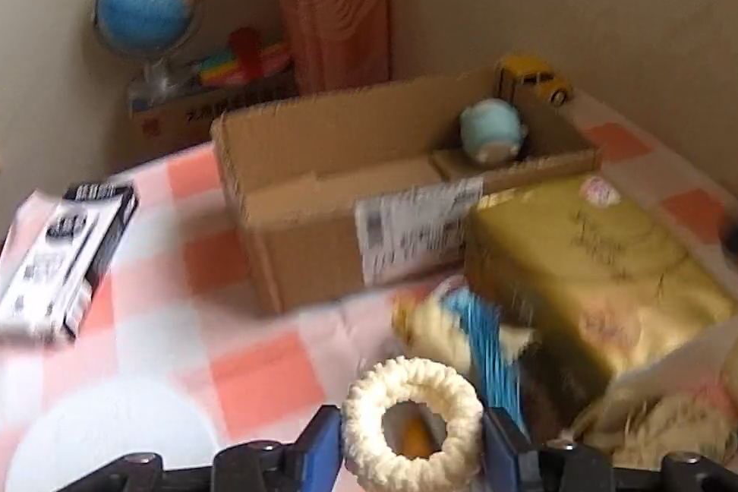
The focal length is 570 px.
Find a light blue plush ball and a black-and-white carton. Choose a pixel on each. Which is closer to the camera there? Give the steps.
Light blue plush ball: at (492, 130), depth ≈ 39.8 cm
Black-and-white carton: at (64, 262), depth ≈ 34.4 cm
Compare the depths: 34.4 < 39.8
Closer to the camera: black-and-white carton
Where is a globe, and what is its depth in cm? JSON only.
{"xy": [148, 4], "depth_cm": 84.9}
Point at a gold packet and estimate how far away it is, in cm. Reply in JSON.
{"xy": [596, 277], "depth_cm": 26.4}
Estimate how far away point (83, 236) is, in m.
0.363
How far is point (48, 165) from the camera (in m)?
1.102
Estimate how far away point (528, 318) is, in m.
0.278
